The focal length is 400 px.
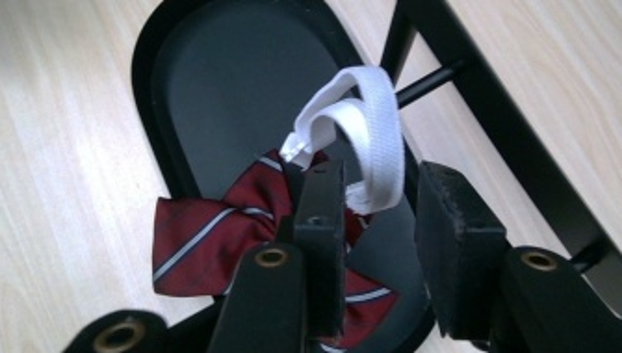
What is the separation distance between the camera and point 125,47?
321 millimetres

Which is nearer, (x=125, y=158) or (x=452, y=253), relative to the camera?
(x=452, y=253)

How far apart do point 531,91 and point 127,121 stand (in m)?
0.314

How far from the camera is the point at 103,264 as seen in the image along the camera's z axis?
29.1 centimetres

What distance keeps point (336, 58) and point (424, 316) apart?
199 mm

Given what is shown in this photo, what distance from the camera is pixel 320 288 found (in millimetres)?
77

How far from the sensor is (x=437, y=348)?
27.3 cm

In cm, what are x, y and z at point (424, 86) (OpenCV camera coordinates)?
(3.3, -2.6, 11.5)

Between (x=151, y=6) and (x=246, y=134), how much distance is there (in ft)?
0.441

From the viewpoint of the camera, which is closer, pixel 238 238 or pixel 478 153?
pixel 238 238

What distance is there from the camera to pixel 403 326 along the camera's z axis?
0.274 meters

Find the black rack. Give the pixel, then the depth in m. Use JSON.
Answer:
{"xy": [505, 127], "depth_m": 0.111}

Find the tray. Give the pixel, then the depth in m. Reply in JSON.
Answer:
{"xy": [218, 60], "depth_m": 0.314}

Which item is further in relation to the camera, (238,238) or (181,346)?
(238,238)

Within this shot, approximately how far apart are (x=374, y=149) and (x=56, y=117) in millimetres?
294

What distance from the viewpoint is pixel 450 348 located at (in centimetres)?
27.3

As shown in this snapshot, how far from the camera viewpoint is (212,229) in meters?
0.259

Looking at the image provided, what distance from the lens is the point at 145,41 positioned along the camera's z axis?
30.7 cm

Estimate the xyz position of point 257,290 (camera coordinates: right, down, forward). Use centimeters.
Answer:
(-0.8, 1.8, 6.4)
